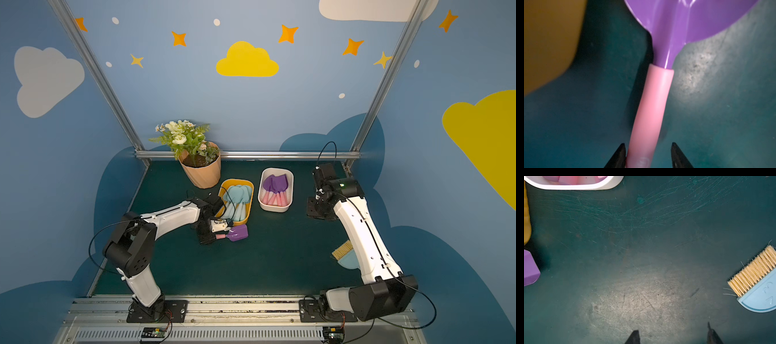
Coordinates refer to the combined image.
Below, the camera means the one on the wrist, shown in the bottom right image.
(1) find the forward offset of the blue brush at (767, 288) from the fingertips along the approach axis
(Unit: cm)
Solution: 19.0 cm in the pointing direction.
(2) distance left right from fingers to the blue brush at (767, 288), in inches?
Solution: Estimate: 7.6 in to the right.
